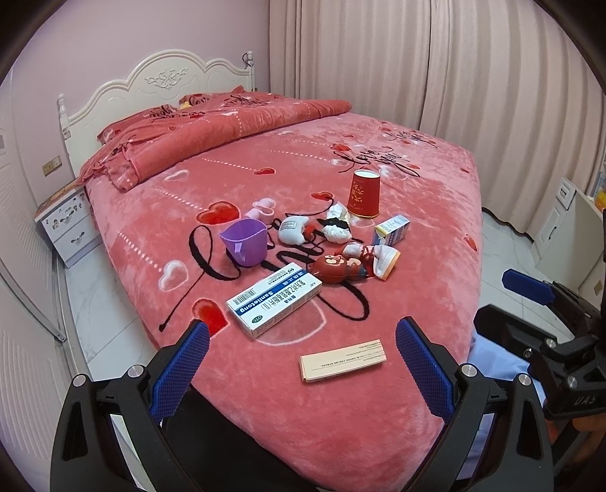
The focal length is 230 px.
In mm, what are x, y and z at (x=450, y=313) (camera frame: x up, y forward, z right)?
(-79, 290, 224)

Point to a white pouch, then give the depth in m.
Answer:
(292,229), 0.379 m

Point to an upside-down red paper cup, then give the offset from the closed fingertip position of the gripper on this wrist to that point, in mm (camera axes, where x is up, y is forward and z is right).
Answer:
(364,194), offset (159, 282, 119)

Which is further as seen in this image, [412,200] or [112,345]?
[112,345]

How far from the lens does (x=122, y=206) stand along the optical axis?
519mm

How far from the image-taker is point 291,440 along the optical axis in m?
0.179

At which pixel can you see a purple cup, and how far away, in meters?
(245, 242), 0.298 meters

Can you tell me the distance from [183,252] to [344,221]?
0.281 m

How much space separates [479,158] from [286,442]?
2.080m

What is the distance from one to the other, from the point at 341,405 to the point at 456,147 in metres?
1.492

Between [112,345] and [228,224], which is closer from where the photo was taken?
[228,224]

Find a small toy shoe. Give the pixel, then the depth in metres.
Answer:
[385,259], 0.322 metres

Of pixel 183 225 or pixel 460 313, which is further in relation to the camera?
pixel 183 225

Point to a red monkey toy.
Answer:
(341, 267)

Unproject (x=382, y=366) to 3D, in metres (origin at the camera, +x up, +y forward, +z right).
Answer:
(-0.117, 0.230, 0.090)

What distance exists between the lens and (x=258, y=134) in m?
0.975

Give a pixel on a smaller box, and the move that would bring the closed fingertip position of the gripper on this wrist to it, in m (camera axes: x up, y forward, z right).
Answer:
(392, 229), offset (0.085, 0.222, 0.147)

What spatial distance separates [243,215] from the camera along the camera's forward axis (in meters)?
0.445

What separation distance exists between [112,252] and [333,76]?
7.076 feet

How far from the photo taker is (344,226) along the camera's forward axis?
382mm

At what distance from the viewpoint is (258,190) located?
527 mm

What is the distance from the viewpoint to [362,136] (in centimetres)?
96.9

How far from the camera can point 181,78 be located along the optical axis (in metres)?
1.321
